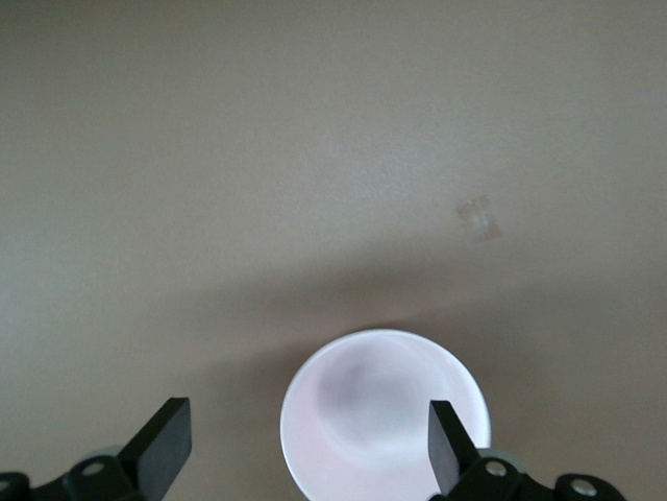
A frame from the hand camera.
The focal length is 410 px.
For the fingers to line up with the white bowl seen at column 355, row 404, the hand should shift 23 millimeters right.
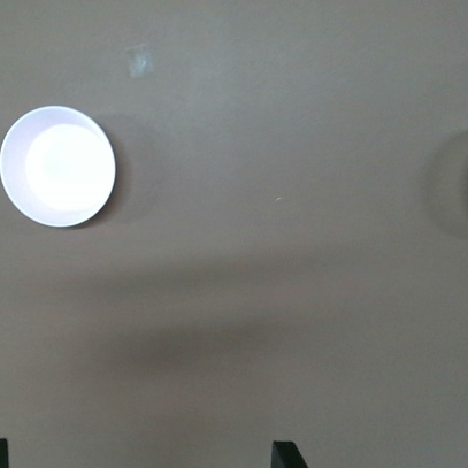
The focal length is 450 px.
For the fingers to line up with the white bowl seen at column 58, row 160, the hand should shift 114 millimeters left.
